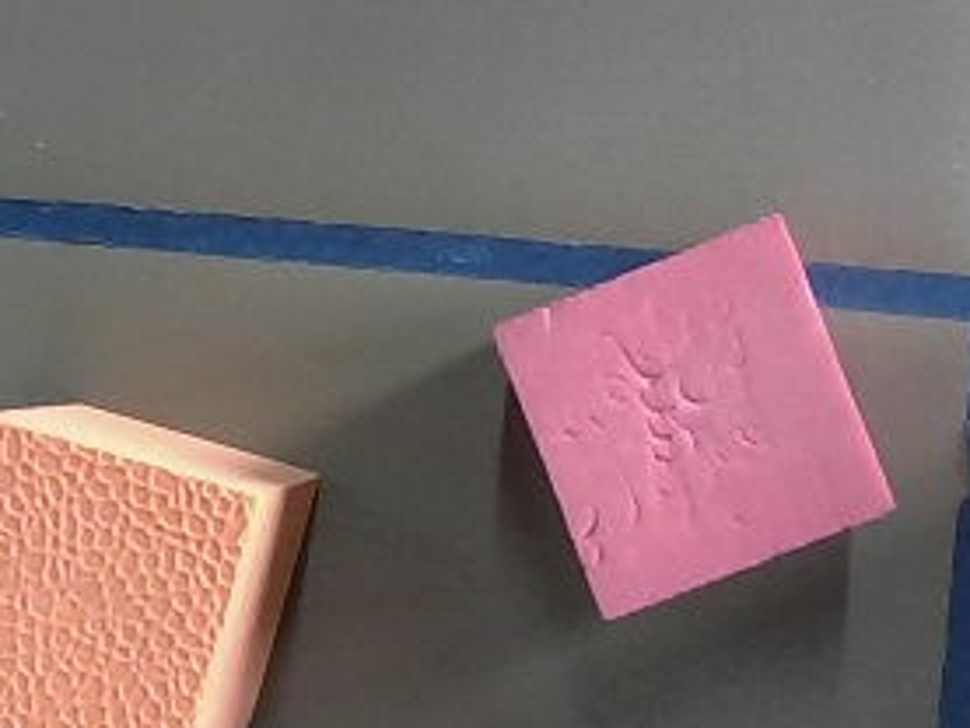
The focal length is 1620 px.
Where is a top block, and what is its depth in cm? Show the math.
Position in the image: (681, 390)
Edges: (637, 272), (751, 565)
Span in the image = √((751 - 637)² + (565 - 272)²) = 314 px
Real span ≈ 6.0 cm
Depth = focal length · real span / span in the image = 1620 · 6.0 / 314 = 31.0 cm
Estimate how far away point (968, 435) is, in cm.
36.1
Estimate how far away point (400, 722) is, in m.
0.373
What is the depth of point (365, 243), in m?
0.374
